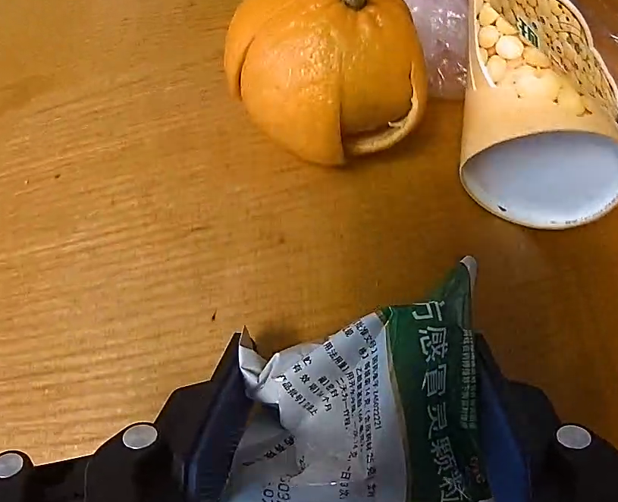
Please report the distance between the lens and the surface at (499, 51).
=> 11.2cm
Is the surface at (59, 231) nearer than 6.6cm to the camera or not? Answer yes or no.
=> No
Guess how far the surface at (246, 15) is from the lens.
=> 12.3cm
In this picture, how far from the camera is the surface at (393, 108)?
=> 12.3cm
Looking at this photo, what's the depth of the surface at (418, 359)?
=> 9.5cm
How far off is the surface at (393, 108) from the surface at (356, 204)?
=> 3.4cm
